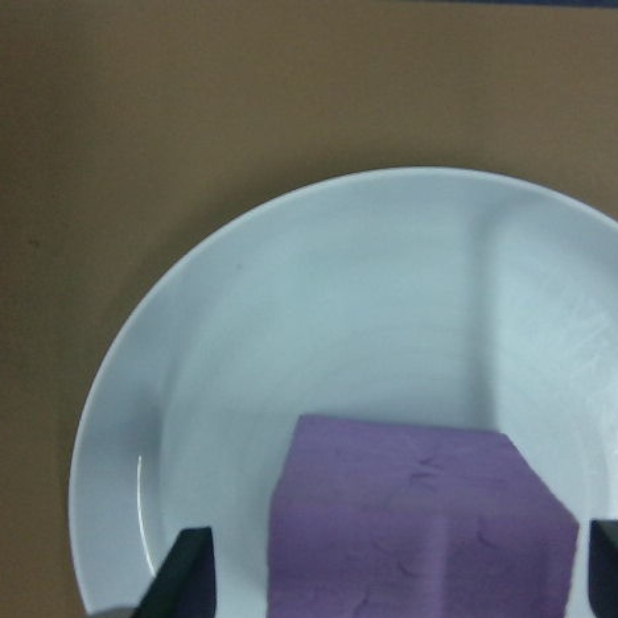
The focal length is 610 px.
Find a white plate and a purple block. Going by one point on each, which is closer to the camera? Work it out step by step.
White plate: at (362, 304), depth: about 17.4 cm
Purple block: at (420, 527), depth: about 12.3 cm
Comparison: 12.3 < 17.4
Closer to the camera: purple block
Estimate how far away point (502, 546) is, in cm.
12.3
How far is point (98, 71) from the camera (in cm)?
17.4
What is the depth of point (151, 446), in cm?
17.9
